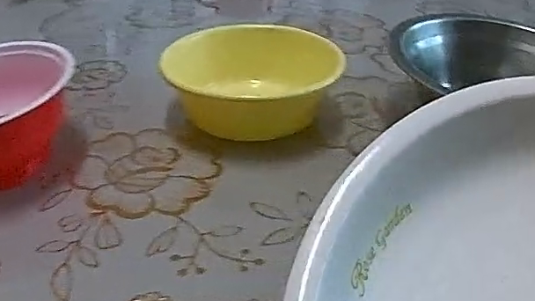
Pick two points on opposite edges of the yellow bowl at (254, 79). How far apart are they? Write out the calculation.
True span ≈ 9.8 cm
Opposite edges: (165, 82), (336, 82)
Span in the image = 336 - 165 = 171 px
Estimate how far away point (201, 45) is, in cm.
35.1
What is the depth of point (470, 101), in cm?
14.2
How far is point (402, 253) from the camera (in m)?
0.139
